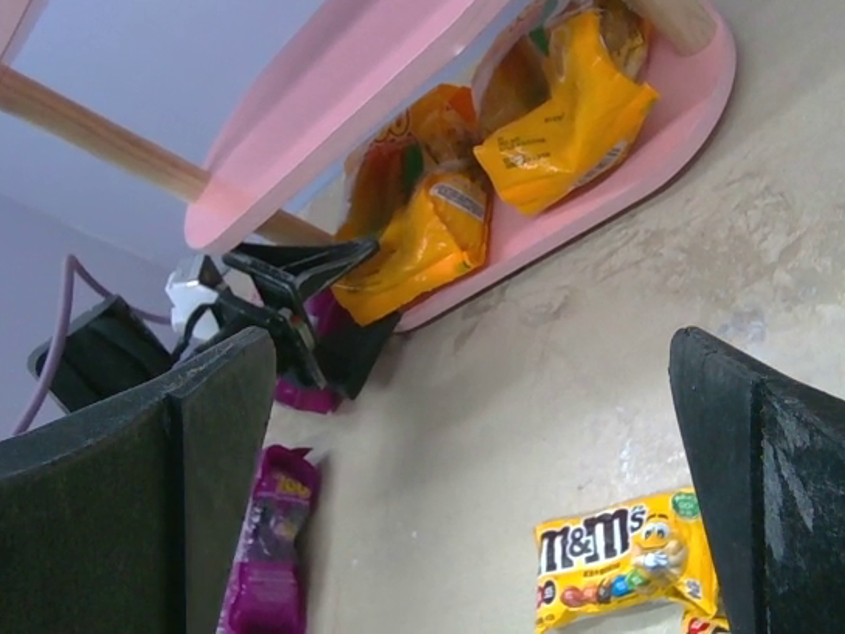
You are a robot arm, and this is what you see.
What advance is still needed to bring the fingertips level with the packet near x=565, y=99? In inches, please.
=> 10.3in
How much lateral travel brings the tool tip in line with the packet near x=565, y=99? In inches, please.
=> Right by 2.1in
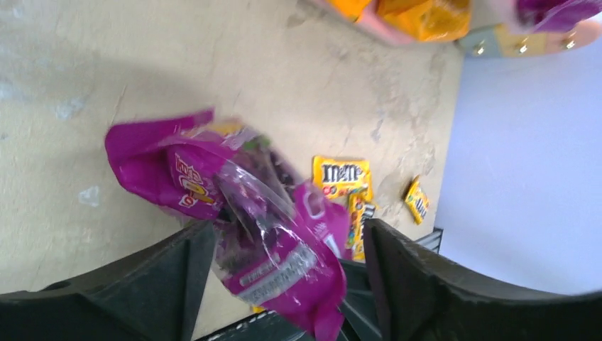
What advance is still needed to bring the fingertips level with the magenta bag near x=199, y=165? In inches, please.
=> 1.3in
How much lateral travel brings the tool tip in line with the magenta bag near x=199, y=165? In inches, please.
=> Left by 1.9in
